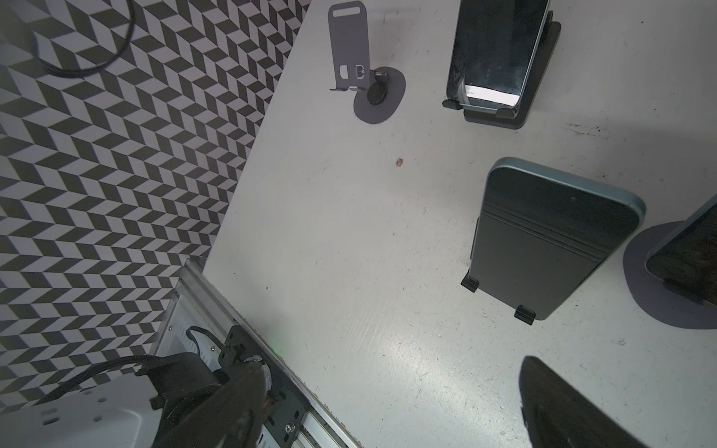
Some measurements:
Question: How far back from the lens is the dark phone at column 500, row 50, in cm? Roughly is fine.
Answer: ~21 cm.

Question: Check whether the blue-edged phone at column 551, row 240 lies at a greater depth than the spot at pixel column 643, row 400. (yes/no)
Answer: No.

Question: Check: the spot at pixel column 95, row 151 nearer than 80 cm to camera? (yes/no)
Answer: Yes.

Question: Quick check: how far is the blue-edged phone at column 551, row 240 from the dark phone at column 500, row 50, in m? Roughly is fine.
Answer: ~0.16 m.

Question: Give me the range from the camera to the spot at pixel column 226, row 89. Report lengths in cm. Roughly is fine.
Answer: ~45 cm.

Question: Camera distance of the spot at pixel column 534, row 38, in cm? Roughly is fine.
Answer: ~20 cm.

